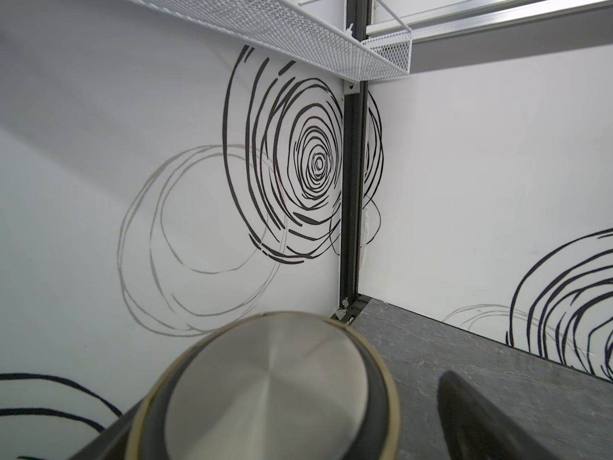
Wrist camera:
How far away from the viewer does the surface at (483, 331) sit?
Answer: 0.419 metres.
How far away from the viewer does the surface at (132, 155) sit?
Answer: 0.202 metres.
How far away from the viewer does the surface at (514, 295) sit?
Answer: 0.389 metres.
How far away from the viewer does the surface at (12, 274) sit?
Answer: 0.162 metres.
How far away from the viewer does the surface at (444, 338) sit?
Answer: 0.393 metres.
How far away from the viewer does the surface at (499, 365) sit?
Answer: 0.343 metres.
